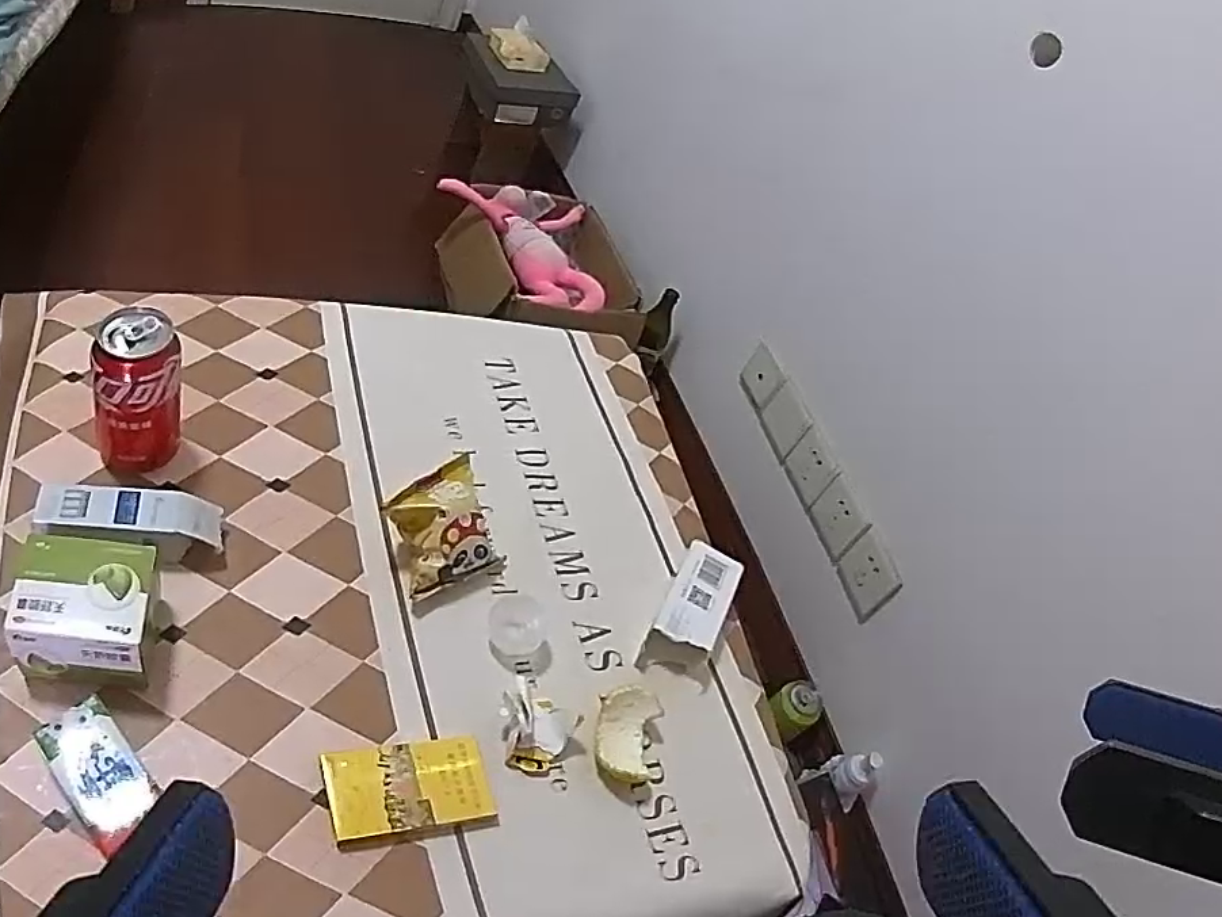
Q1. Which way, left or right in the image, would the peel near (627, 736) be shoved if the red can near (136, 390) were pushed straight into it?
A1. right

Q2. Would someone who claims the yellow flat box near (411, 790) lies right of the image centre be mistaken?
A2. yes

